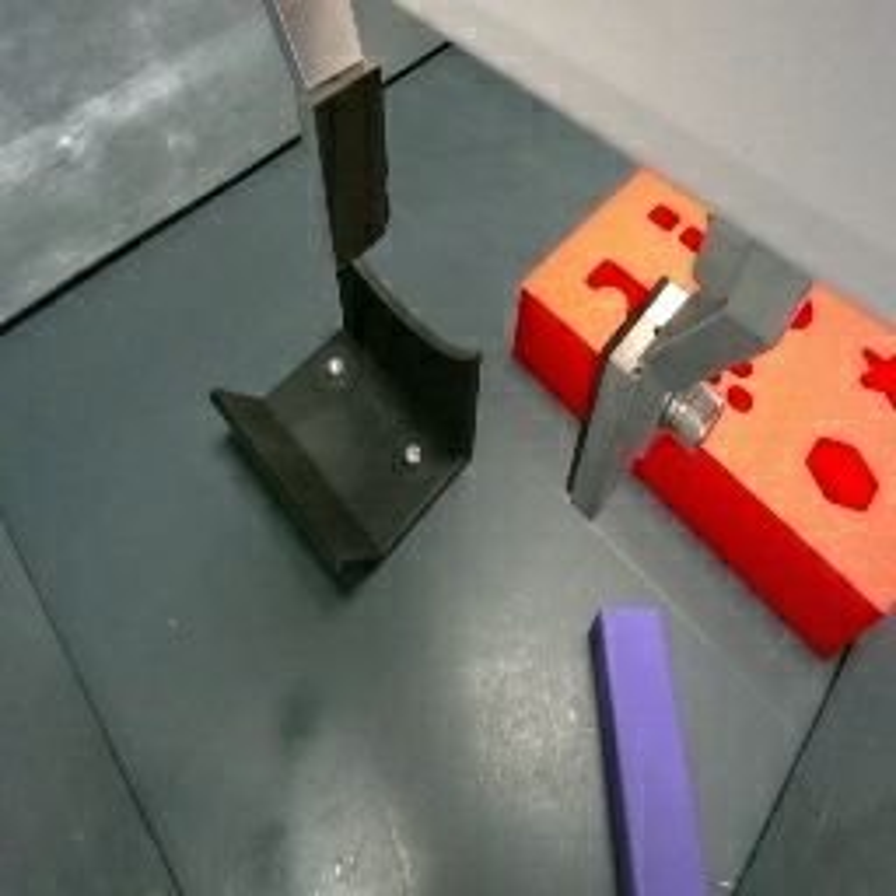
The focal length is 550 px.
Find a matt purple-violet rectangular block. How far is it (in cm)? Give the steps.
Position in the image: (649, 778)
Edges: (608, 757), (685, 748)
Size in pixels = sqrt((685 - 608)**2 + (757 - 748)**2) = 78 px
True size ~ 3.6 cm
Depth = focal length * true size / size in pixels = 550 * 3.6 / 78 = 25.4 cm
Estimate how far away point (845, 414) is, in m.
0.304
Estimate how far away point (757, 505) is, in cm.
28.3
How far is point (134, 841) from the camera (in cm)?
24.2
